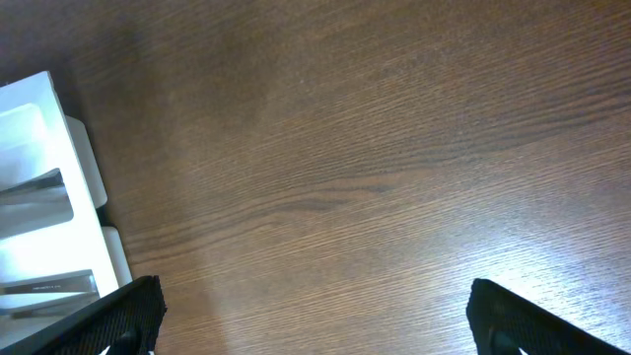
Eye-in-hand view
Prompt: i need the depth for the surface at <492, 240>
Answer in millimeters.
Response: Around 255 millimeters

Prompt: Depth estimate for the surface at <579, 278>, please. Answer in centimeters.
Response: Around 24.9 centimeters

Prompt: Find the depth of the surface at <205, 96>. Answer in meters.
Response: Around 0.279 meters

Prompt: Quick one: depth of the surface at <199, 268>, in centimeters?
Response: Around 29.3 centimeters

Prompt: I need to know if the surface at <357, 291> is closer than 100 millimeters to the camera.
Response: No

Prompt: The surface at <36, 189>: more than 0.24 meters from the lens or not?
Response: Yes

